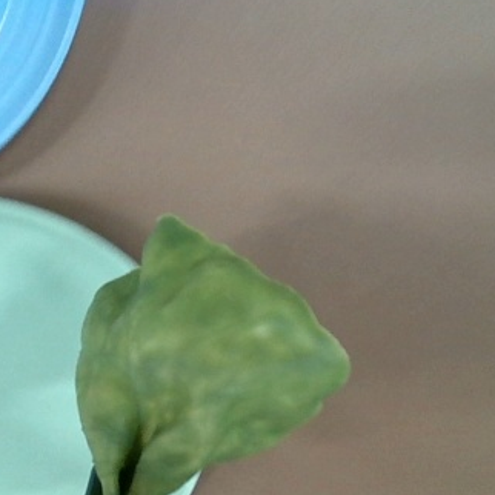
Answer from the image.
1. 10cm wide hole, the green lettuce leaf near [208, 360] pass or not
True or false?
true
